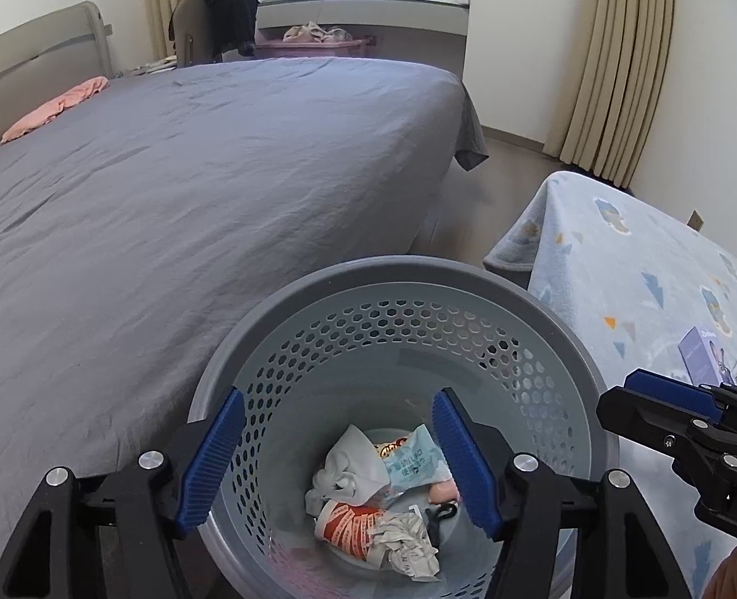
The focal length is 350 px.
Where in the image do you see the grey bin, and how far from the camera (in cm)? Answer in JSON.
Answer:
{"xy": [519, 299], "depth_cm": 24.1}

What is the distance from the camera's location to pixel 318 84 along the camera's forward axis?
0.64 meters

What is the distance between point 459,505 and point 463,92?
103.0cm

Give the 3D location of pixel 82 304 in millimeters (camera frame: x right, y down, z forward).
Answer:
(-227, 3, 208)

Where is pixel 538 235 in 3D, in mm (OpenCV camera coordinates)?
(283, -106, 520)

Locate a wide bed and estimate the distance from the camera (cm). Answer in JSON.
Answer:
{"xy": [169, 196], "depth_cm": 30.8}

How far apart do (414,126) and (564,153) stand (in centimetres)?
147.6

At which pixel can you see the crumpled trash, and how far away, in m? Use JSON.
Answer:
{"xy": [378, 497], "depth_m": 0.341}

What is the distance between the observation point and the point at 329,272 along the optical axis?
25.4 cm

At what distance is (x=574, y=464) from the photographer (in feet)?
0.61

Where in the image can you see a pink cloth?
(56, 109)

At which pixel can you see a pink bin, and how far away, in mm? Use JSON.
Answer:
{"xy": [315, 47], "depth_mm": 1631}

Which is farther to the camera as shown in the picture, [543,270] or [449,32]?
[449,32]

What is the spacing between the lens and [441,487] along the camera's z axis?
0.36 meters

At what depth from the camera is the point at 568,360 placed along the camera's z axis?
214 mm

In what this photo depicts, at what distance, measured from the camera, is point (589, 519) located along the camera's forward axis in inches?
2.40

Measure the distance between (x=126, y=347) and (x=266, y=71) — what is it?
94.1cm

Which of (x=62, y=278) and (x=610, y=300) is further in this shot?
(x=610, y=300)

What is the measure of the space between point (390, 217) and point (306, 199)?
7.54 inches

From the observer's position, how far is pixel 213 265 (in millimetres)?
252

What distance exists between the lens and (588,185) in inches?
18.12

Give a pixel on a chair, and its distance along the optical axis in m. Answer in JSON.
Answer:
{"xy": [204, 27], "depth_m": 1.211}

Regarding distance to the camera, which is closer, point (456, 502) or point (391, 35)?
point (456, 502)
